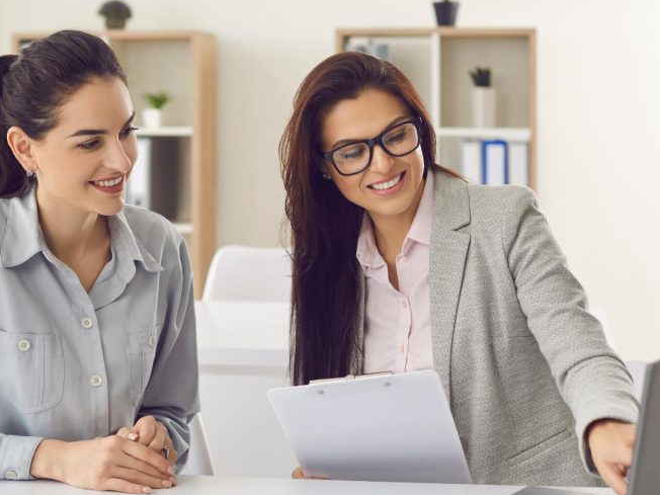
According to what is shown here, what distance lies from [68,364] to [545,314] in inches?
28.6

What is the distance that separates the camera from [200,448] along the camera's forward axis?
2076 mm

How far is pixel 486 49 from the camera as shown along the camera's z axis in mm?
4714

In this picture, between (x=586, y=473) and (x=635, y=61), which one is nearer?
(x=586, y=473)

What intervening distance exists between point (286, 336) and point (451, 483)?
1197 millimetres

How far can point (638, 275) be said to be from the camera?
16.0ft

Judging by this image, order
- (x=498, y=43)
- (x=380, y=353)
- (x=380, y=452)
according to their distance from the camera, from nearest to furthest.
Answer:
1. (x=380, y=452)
2. (x=380, y=353)
3. (x=498, y=43)

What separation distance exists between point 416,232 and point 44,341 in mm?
648

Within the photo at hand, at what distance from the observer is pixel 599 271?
16.1ft

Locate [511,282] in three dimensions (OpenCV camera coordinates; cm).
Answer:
(29, 6, 180)

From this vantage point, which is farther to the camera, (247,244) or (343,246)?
(247,244)

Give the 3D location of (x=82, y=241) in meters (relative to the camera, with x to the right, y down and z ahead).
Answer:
(-0.40, -0.01, 1.80)

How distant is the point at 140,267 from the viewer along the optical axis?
5.85ft

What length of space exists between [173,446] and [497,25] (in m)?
3.45

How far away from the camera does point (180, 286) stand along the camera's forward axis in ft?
6.11

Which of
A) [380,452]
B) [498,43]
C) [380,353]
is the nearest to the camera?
[380,452]

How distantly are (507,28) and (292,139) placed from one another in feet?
9.10

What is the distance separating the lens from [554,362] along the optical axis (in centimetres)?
163

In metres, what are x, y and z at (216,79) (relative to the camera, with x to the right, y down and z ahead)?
(-0.51, -0.75, 4.99)

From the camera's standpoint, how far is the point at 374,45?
4633mm

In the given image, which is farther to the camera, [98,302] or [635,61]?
[635,61]

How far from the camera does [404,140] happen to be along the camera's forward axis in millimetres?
1873

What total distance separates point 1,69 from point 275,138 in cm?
317
